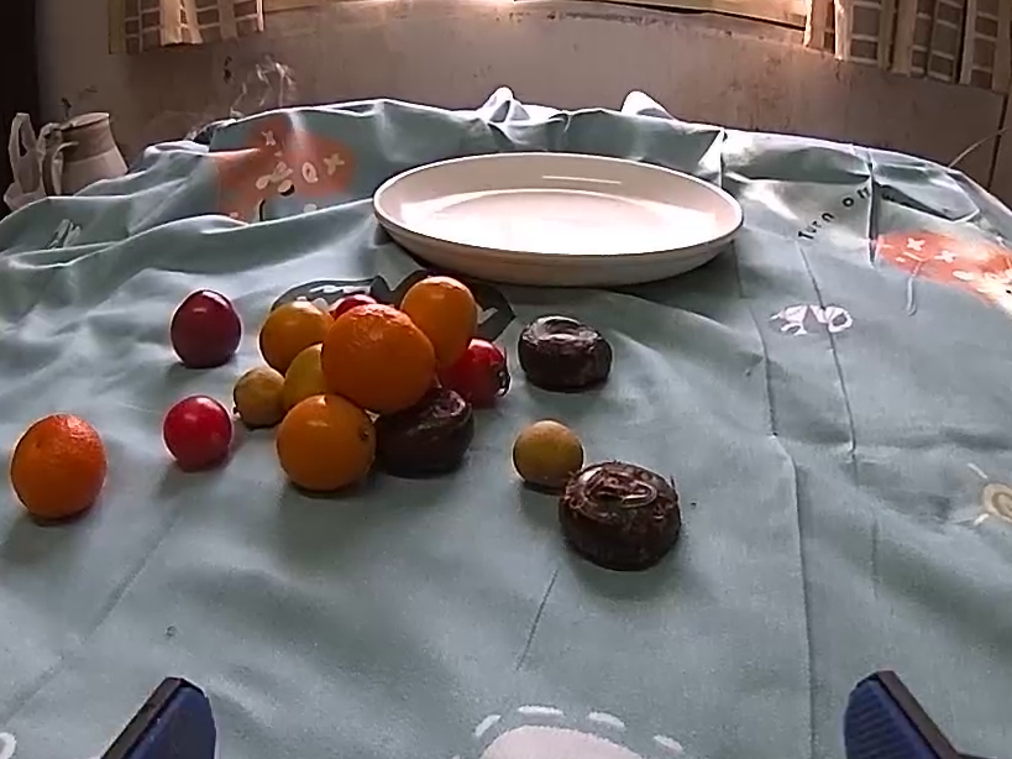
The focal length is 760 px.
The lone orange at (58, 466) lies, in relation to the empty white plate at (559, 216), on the left side of it in the image.
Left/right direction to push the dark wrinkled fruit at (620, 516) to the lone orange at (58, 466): left.
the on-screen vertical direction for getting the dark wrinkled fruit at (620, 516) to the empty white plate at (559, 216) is up
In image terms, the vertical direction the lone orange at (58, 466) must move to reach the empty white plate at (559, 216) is up.
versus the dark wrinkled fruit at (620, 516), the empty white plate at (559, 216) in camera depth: farther
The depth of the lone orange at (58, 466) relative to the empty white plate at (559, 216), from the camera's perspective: closer.
